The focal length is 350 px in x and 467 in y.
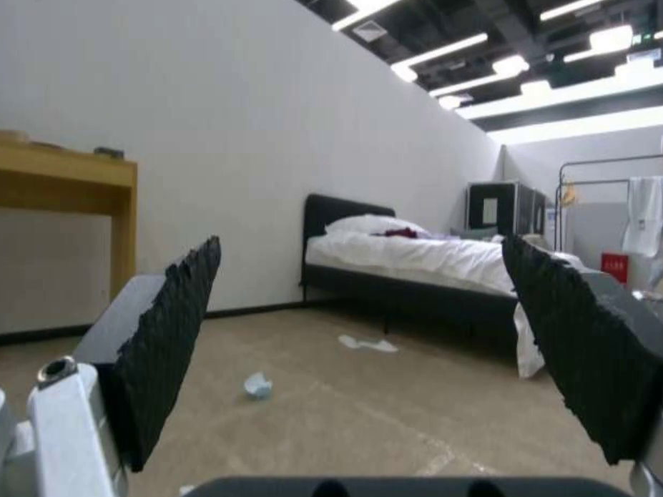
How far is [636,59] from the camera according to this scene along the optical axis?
6.382 metres

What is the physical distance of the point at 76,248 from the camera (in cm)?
208.8

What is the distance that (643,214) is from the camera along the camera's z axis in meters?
3.525

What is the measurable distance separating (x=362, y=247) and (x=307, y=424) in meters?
1.615

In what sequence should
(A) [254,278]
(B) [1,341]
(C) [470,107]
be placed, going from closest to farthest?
1. (B) [1,341]
2. (A) [254,278]
3. (C) [470,107]

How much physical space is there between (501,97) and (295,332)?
756.8 centimetres

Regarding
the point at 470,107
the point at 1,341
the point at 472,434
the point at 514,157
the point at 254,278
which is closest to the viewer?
the point at 472,434

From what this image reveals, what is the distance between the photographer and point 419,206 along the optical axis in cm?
463.2

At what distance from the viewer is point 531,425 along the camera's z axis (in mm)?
1377

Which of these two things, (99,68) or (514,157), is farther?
(514,157)

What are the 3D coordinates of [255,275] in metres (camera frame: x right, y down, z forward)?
(-0.634, 0.169, 2.926)

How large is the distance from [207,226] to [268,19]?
142.6 cm

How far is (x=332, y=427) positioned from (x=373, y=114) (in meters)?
3.155

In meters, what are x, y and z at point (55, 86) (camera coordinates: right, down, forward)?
(-1.568, -0.692, 1.987)

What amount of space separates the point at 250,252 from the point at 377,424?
1850 mm

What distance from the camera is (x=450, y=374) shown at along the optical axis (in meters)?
1.864

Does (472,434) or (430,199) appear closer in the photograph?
(472,434)

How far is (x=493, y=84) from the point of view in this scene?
800.8 cm

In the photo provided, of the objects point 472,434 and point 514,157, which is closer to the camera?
point 472,434

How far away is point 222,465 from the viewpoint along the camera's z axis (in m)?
1.038

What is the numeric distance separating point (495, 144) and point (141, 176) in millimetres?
5988

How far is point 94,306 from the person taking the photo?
2.142 metres

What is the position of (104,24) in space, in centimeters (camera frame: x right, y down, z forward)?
(-138.9, -103.0, 214.0)
